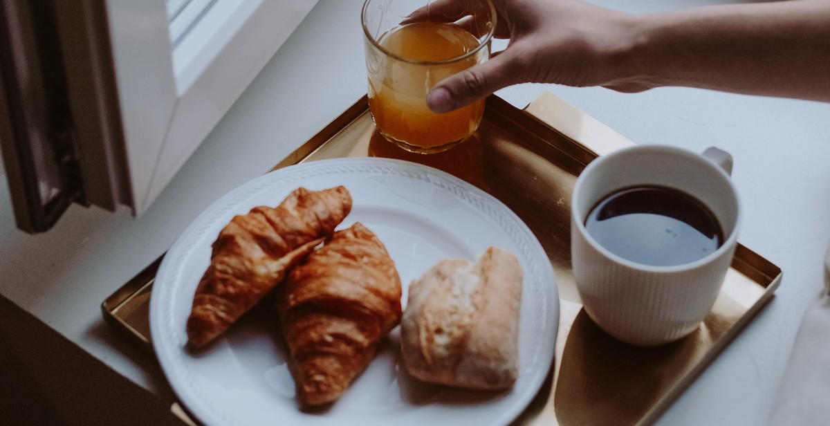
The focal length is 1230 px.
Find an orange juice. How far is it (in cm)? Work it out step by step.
Location: (416, 78)
Opposite edges: (415, 149), (427, 21)
Span in pixels = √((427 - 415)² + (149 - 21)²) = 129 px
Physical span ≈ 7.9 cm
Distance from the camera = focal length · physical span / span in pixels = 1230 · 7.9 / 129 = 75.3 cm
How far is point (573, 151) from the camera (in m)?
0.783
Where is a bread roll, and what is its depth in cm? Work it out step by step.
Location: (464, 323)
Opposite edges: (439, 383), (495, 248)
Span in pixels = √((495 - 439)² + (383 - 248)²) = 146 px
Physical span ≈ 7.6 cm
Distance from the camera = focal length · physical span / span in pixels = 1230 · 7.6 / 146 = 64.0 cm
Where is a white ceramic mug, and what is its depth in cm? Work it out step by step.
Location: (644, 285)
Opposite edges: (631, 343), (672, 147)
Span in pixels = √((672 - 631)² + (343 - 147)²) = 200 px
Physical span ≈ 10.5 cm
Distance from the camera = focal length · physical span / span in pixels = 1230 · 10.5 / 200 = 64.6 cm
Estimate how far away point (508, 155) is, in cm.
78.3
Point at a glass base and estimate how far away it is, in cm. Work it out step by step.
Location: (422, 148)
Opposite edges: (377, 131), (468, 137)
Span in pixels = √((468 - 377)² + (137 - 131)²) = 91 px
Physical span ≈ 5.8 cm
Distance from the camera = focal length · physical span / span in pixels = 1230 · 5.8 / 91 = 78.4 cm
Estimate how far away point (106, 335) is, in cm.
68.9
